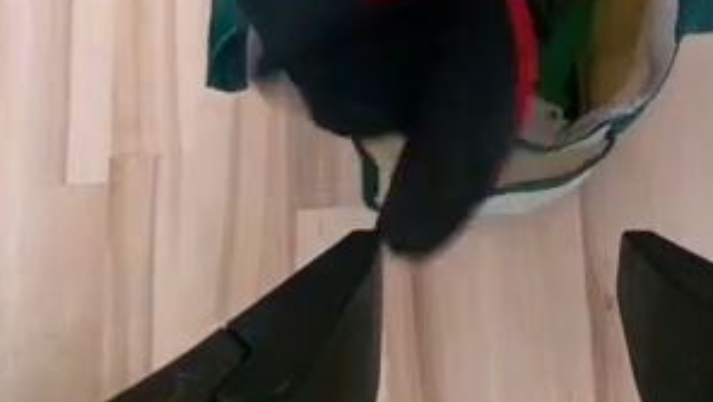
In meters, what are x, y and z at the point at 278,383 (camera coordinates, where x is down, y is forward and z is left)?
(0.015, 0.068, 0.006)

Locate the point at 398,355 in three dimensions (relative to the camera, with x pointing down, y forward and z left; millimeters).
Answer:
(70, 365, -20)

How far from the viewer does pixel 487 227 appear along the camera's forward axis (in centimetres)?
36.0

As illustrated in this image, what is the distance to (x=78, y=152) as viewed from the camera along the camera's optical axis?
1.339ft

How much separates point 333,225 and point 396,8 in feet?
0.630

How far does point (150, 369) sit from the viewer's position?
390mm

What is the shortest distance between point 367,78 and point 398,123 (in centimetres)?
1.4

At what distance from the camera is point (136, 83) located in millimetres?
405

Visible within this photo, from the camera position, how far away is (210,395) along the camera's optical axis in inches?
2.62

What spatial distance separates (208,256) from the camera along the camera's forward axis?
388 millimetres

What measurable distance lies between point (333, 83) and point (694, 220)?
8.63 inches

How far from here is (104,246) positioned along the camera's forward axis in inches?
15.76

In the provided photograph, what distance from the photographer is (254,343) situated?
7.6 centimetres

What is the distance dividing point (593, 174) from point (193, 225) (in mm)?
193

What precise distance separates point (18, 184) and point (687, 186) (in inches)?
12.95

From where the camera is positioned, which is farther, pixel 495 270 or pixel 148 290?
pixel 148 290

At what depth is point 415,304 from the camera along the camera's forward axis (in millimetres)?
365

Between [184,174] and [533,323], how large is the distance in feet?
0.601

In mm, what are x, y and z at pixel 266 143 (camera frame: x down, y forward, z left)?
(-29, 387, 43)
